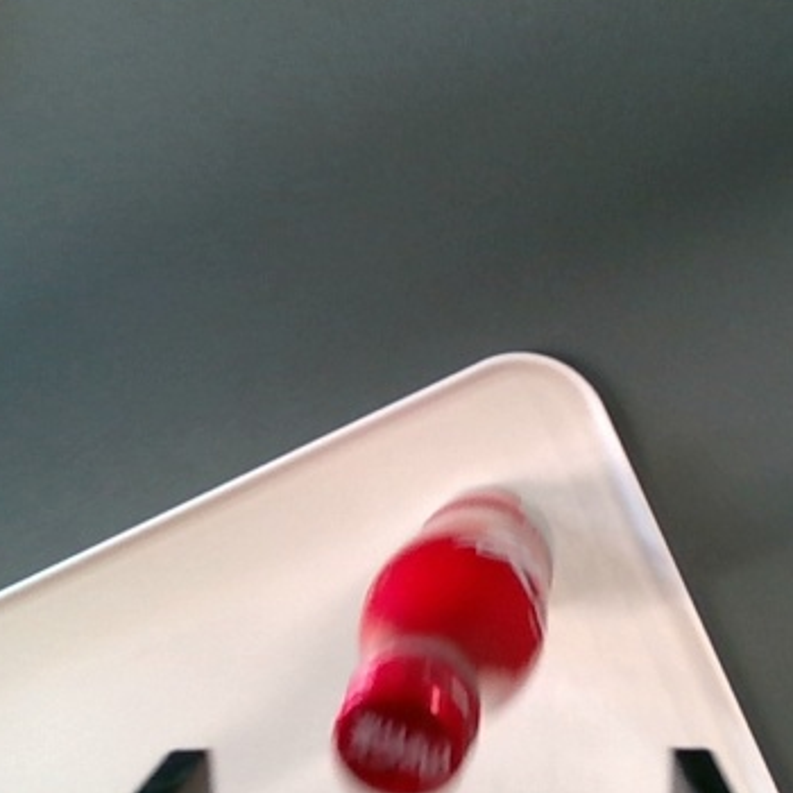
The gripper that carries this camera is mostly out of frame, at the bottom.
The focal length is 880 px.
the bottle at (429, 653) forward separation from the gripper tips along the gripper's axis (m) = 0.05
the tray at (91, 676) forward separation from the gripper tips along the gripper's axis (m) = 0.20
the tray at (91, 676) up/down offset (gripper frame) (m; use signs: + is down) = 0.06
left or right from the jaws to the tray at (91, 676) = left
